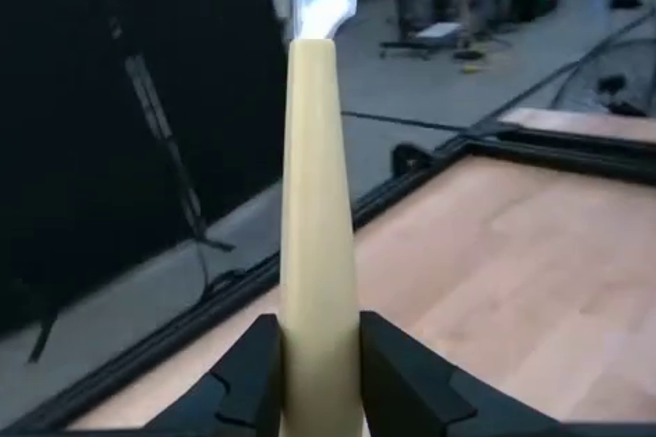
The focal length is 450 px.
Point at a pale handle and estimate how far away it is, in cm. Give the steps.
Position in the image: (321, 433)
Opposite edges: (282, 267), (354, 268)
Span in the image = √((354 - 282)² + (268 - 267)²) = 72 px
Physical span ≈ 1.7 cm
Distance from the camera = focal length × physical span / span in the image = 450 × 1.7 / 72 = 10.6 cm
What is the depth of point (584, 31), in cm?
363.8
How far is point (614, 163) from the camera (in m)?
0.539
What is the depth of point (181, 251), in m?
2.317
